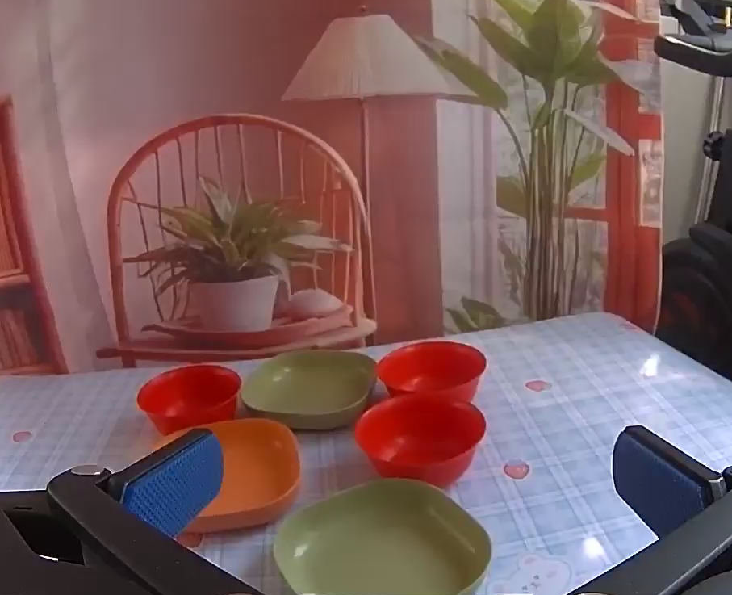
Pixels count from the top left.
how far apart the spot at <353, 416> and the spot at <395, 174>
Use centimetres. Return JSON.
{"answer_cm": 41.6}
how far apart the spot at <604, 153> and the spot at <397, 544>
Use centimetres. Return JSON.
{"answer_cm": 71.7}
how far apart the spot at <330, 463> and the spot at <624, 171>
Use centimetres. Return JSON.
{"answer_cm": 67.7}
